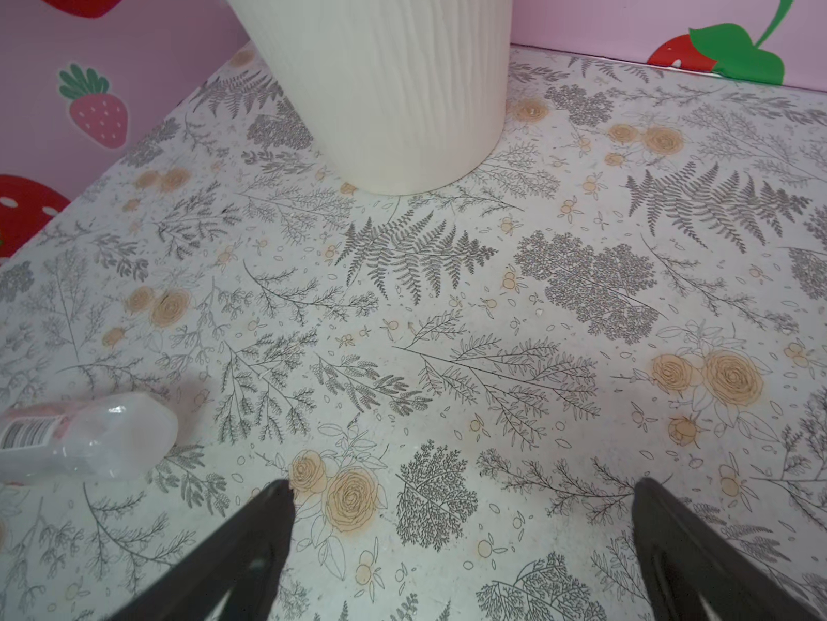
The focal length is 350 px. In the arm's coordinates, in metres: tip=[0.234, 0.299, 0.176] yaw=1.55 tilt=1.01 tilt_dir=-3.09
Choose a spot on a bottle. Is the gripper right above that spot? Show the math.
Bottle: at (105, 438)
Where the gripper would land: (487, 514)
Offset right in the picture ≈ -0.244 m
Offset up in the picture ≈ 0.042 m
Picture right, in the arm's axes = (cos(yaw), sin(yaw)) = (cos(1.55), sin(1.55)) = (0.021, 1.000)
Picture up, in the arm's axes = (-sin(yaw), cos(yaw)) = (-1.000, 0.021)
Move = offset right · picture right + offset up · picture up = -0.244 · (0.021, 1.000) + 0.042 · (-1.000, 0.021) = (-0.047, -0.243) m
Goal = tip + move = (0.234, 0.299) + (-0.047, -0.243) = (0.187, 0.056) m
Length of the move = √((-0.047)² + (-0.243)²) = 0.248 m
Lined up (within 0.02 m)? 0.248 ≥ 0.02, so no
